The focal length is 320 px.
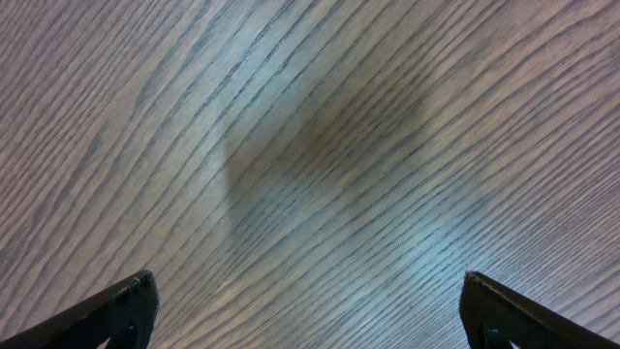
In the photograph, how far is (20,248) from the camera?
0.673 ft

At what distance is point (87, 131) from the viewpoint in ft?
0.606

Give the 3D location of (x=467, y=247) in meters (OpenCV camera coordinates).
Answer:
(0.101, 0.047, 0.198)

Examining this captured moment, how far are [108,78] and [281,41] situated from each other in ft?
0.330

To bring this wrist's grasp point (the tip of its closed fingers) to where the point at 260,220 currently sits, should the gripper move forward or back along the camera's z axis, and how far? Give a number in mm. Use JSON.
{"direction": "forward", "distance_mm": 102}

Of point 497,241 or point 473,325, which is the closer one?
point 473,325

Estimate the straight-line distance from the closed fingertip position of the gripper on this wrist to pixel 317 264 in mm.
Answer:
111

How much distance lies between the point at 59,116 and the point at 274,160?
12.9cm

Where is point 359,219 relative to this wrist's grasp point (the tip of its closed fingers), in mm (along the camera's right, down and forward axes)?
(33, -6, 100)

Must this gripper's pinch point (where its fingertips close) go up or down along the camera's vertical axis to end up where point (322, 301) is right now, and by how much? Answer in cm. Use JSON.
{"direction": "down", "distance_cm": 5.1}

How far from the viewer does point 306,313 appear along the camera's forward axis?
213mm

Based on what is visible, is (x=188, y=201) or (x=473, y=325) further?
(x=188, y=201)

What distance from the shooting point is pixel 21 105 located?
0.181 m

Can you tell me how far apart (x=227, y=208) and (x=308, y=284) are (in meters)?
0.073

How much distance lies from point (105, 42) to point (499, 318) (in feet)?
0.704

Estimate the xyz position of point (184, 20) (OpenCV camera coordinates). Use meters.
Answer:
(-0.066, -0.082, 0.168)

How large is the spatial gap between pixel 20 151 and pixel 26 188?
0.077 ft

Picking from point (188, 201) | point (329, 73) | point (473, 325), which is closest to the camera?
point (473, 325)

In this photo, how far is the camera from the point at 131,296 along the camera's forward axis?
8.1cm

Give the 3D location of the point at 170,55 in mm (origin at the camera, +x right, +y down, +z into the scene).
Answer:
(-76, -65, 173)

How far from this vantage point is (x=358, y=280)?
206 mm

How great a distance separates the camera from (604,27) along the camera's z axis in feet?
0.541

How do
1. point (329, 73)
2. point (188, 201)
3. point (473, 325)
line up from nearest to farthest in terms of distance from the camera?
1. point (473, 325)
2. point (329, 73)
3. point (188, 201)

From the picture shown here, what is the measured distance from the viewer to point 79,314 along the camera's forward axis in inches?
2.60

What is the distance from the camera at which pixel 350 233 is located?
19.7 cm

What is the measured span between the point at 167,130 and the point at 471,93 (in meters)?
0.175
